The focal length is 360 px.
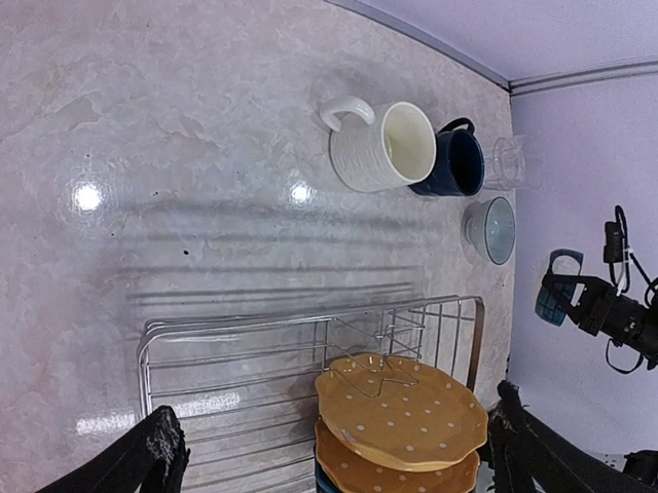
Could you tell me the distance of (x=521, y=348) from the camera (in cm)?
78.3

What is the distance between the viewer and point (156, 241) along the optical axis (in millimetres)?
311

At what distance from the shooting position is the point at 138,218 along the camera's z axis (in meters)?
0.30

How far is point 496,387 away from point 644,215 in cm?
49.2

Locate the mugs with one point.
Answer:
(386, 146)

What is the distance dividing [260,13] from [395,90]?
0.720ft

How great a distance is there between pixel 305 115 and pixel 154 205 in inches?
7.75

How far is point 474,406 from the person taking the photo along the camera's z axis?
1.219 feet

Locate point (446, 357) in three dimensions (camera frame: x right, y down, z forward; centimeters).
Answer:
(20.0, 19.0, 58.2)

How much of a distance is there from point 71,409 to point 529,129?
96.1 centimetres

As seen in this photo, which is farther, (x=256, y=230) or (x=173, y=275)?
(x=256, y=230)

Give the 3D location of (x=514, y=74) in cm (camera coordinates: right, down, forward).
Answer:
(41.6, -39.0, 68.3)

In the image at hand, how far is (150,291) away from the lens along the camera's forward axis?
309 millimetres

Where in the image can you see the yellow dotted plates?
(407, 410)

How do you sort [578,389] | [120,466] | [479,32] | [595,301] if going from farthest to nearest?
1. [578,389]
2. [479,32]
3. [595,301]
4. [120,466]

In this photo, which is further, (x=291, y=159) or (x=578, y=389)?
(x=578, y=389)

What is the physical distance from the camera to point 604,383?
601 mm

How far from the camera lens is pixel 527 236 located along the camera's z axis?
2.497 feet

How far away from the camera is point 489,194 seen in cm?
64.5
